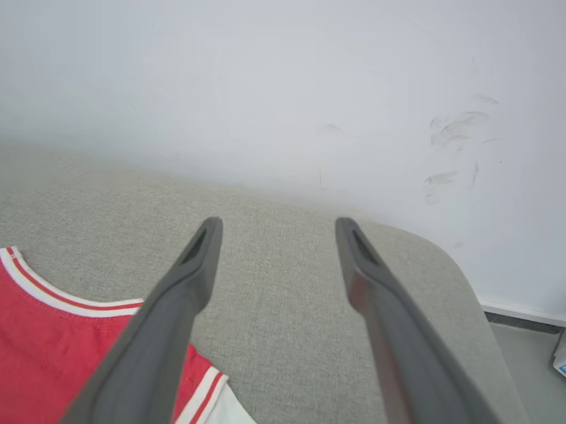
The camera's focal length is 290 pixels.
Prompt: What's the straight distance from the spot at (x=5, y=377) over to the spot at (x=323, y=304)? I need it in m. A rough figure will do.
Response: 0.26

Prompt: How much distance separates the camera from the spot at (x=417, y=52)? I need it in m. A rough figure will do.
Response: 0.40

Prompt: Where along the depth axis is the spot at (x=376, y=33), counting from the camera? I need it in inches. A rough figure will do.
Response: 15

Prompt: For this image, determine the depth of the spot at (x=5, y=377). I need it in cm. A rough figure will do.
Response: 18

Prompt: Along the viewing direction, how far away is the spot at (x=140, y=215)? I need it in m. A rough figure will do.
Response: 0.33

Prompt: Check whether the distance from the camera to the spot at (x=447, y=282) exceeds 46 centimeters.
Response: No.

